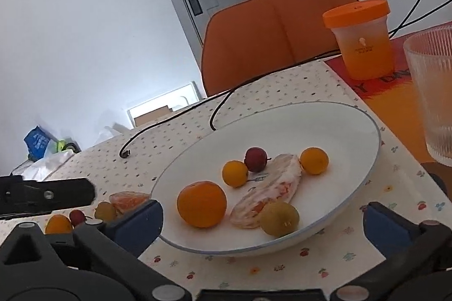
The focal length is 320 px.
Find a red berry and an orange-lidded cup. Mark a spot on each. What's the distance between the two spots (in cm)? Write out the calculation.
Red berry: at (255, 158), depth ≈ 30.2 cm
Orange-lidded cup: at (362, 40), depth ≈ 41.5 cm
Offset across the image ≈ 21.3 cm
Depth offset = 41.5 - 30.2 = 11.3 cm
Straight-line distance = sqrt(offset across the image^2 + depth offset^2) = sqrt(21.3^2 + 11.3^2) = 24.1 cm
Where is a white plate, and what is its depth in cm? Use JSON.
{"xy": [358, 120], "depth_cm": 27.2}
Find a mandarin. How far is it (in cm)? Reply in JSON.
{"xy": [202, 204], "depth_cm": 24.2}
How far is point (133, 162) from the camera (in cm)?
46.7
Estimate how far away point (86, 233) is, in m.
0.076
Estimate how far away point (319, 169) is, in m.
0.266
